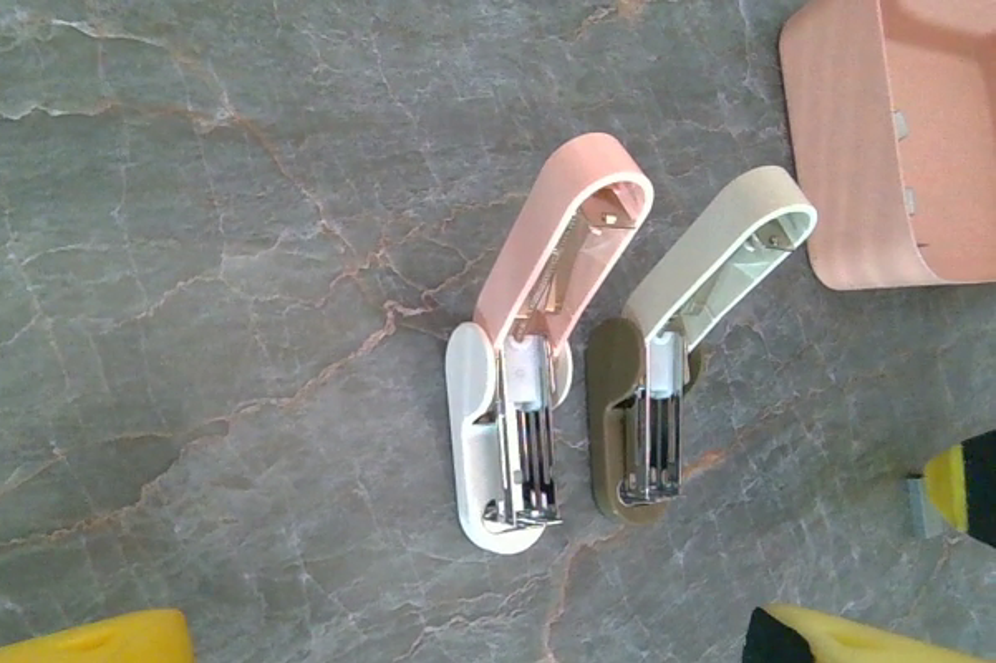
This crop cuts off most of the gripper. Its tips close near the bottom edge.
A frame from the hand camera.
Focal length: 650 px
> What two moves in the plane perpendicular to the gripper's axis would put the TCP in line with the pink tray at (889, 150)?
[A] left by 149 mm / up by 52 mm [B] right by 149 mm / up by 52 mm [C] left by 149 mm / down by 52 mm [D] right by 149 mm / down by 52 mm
[B] right by 149 mm / up by 52 mm
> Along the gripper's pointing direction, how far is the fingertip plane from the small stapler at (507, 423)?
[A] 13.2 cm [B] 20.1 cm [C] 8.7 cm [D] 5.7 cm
[C] 8.7 cm
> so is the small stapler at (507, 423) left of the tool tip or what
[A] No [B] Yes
[A] No
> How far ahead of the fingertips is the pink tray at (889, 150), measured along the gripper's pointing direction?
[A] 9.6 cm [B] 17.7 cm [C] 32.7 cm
[B] 17.7 cm
